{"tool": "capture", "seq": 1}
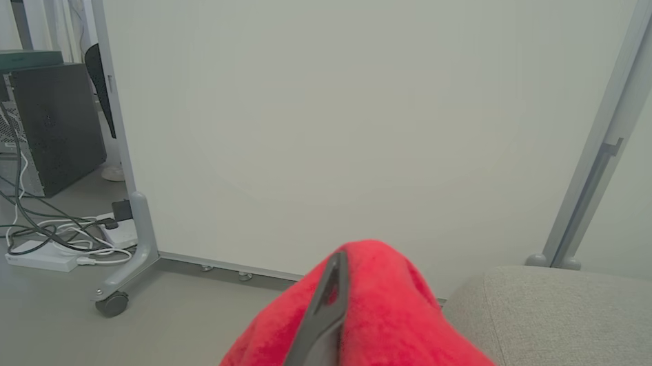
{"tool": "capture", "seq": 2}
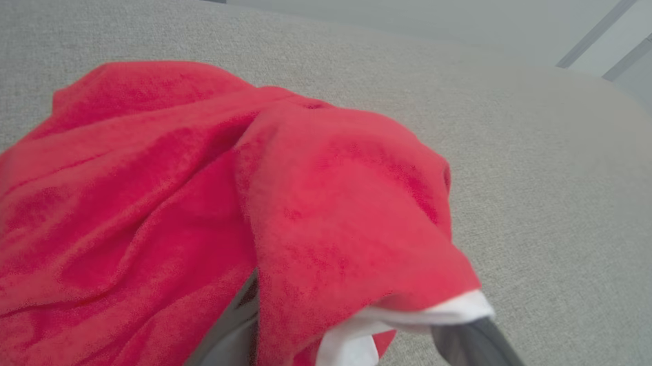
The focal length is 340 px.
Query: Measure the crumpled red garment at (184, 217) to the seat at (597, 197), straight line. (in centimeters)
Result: 29.0 centimetres.
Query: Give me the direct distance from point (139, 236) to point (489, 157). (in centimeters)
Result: 21.6 centimetres.
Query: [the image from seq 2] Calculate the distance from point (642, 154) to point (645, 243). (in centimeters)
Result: 13.2 centimetres.
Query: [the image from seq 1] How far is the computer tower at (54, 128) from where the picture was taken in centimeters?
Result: 143.9 centimetres.
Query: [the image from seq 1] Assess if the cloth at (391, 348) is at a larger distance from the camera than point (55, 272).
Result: No.
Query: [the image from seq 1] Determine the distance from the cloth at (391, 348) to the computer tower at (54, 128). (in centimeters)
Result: 177.7 centimetres.
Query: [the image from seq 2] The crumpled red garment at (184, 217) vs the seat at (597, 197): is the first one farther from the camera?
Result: No.
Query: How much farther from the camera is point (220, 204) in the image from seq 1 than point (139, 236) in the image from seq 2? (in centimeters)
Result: 71.3 centimetres.
